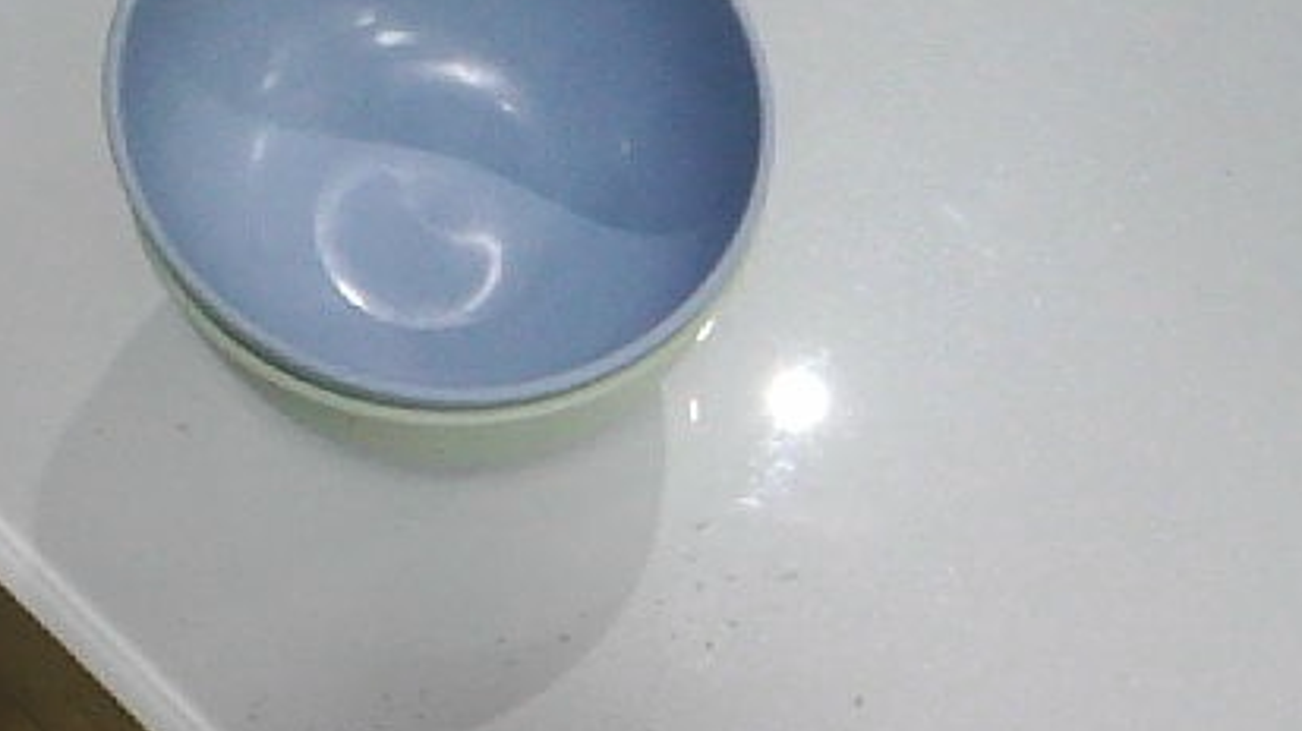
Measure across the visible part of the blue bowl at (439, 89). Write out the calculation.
Physical span: about 13.6 cm
Edge pixels: (108, 122), (764, 122)
Span in pixels = 764 - 108 = 656 px
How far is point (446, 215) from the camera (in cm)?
38.6
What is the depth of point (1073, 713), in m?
0.35
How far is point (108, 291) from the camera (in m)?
0.39
